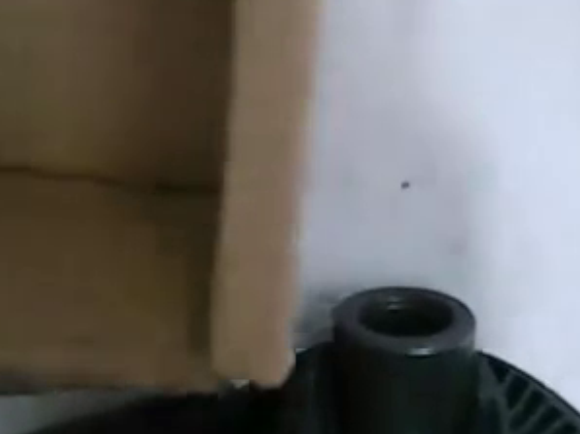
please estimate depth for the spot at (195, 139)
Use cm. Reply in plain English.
Approximately 13.2 centimeters.
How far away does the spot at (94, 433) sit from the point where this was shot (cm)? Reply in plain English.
About 13.2 centimeters.
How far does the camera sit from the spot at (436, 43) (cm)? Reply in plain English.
Somewhere near 13.0 centimeters.
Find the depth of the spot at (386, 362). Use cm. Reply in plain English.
Its depth is about 11.3 centimeters.
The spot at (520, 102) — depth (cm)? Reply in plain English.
Its depth is about 13.1 centimeters.
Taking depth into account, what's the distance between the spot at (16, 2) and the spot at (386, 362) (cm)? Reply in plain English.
roughly 7.1 centimeters
